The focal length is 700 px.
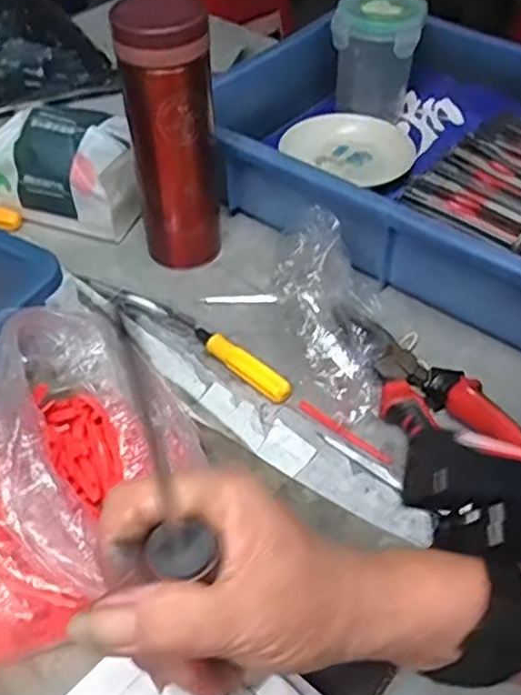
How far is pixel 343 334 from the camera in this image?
450 mm

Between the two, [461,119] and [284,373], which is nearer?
[284,373]

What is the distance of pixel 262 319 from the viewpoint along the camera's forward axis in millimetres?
519

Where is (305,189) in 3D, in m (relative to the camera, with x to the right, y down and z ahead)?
(0.033, -0.116, 0.521)

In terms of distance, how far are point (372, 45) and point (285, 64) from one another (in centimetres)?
8.2

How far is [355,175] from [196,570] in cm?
50.0

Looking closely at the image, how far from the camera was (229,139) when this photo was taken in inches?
21.61

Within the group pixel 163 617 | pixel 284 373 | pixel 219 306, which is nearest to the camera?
pixel 163 617

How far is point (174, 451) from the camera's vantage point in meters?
0.387

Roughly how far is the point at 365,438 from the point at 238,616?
0.812 ft

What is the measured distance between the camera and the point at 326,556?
0.759 ft

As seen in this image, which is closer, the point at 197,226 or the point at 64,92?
the point at 197,226

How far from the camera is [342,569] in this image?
235 millimetres

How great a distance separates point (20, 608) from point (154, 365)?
0.641 ft

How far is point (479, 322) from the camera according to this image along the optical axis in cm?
50.1

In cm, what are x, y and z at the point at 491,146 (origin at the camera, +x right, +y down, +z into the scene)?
(20.5, -17.8, 63.0)

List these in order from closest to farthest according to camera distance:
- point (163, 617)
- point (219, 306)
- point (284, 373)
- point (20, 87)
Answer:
point (163, 617) → point (284, 373) → point (219, 306) → point (20, 87)

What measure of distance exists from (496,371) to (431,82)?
38.0cm

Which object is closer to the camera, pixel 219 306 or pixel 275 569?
pixel 275 569

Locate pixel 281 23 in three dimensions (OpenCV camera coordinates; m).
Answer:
(0.068, -1.055, 2.327)

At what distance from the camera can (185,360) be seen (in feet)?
1.597

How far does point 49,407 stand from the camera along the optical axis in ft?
1.389

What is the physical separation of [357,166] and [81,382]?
0.368m
